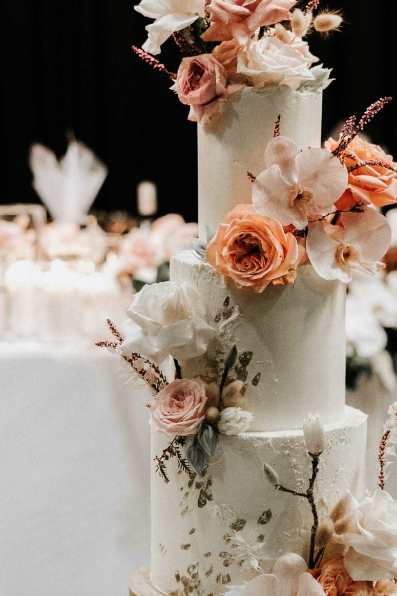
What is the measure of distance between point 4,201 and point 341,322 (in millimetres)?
4712

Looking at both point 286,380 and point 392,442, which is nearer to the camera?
point 286,380

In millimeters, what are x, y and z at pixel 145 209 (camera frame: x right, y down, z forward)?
(-149, -246, 3575)

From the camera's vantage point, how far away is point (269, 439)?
5.05ft

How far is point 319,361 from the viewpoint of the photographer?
5.23 feet

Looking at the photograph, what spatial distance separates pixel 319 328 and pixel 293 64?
328mm

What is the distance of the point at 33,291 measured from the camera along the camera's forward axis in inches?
119

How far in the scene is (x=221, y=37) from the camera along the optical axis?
1.51 m

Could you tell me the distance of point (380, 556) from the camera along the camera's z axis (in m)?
1.46

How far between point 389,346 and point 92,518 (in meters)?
0.77

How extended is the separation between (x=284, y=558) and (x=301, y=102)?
0.55 meters

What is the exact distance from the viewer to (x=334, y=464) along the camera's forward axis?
157 centimetres

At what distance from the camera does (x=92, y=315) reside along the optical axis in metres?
2.98

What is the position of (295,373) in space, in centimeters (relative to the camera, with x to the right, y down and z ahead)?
(12, 9, 157)

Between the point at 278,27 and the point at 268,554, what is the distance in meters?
0.63

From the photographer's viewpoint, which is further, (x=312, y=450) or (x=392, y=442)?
(x=392, y=442)

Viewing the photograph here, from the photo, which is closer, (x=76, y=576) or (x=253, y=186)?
(x=253, y=186)

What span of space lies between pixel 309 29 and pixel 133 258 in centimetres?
153

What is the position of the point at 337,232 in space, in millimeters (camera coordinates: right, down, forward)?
(166, -78, 1514)

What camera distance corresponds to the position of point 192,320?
1516mm

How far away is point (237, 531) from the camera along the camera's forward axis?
1.55m
